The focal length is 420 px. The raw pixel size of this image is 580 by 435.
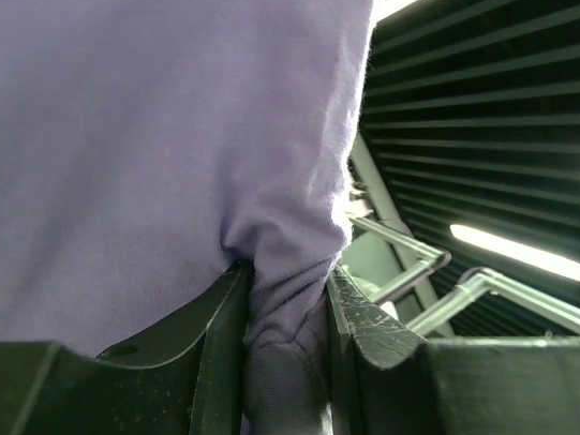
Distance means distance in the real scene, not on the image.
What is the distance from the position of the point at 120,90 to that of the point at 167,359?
12.4 cm

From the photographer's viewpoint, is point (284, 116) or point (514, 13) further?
point (514, 13)

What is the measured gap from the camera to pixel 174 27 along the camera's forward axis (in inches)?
5.85

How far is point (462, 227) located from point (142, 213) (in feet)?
11.71

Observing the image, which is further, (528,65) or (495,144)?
(495,144)

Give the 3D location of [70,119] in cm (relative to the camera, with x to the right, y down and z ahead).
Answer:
(-8.4, -3.8, 16.3)

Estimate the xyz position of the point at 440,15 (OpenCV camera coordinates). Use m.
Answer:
(0.866, -1.166, 2.389)

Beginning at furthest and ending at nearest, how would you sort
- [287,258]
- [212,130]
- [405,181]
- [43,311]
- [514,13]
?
1. [405,181]
2. [514,13]
3. [43,311]
4. [212,130]
5. [287,258]

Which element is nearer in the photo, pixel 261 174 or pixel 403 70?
pixel 261 174

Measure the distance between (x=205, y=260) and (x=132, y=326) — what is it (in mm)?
40

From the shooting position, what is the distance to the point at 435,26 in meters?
2.42

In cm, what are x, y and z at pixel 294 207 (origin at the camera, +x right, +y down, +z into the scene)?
(0.1, -0.3, 12.2)

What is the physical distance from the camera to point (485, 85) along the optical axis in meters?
2.33

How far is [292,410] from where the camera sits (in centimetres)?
11.2

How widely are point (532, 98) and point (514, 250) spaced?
1237 millimetres

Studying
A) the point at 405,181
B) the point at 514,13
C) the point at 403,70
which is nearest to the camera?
the point at 514,13

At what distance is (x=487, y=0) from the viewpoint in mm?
2007

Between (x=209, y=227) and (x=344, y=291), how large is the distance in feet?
0.19

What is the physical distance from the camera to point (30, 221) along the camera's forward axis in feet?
0.55

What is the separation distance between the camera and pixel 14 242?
0.17m

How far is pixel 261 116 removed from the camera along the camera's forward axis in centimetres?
13.1

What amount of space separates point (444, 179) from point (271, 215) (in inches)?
134.46

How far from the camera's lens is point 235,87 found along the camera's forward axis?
0.444ft
